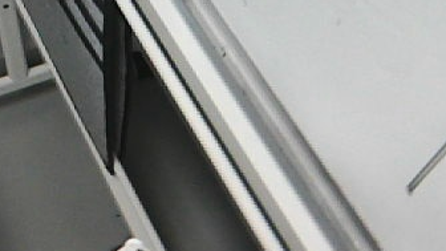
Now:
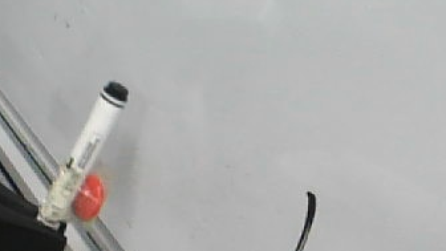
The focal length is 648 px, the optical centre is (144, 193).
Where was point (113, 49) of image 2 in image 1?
out of view
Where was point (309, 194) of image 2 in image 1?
out of view
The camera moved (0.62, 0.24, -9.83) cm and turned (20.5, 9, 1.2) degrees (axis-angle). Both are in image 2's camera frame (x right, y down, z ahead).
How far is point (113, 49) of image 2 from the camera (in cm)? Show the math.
Match in image 1: out of view, so can't triangulate
Estimated depth ~ 39.7 cm
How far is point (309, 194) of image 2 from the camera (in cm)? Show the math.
Match in image 1: out of view, so can't triangulate
Estimated depth ~ 28.3 cm
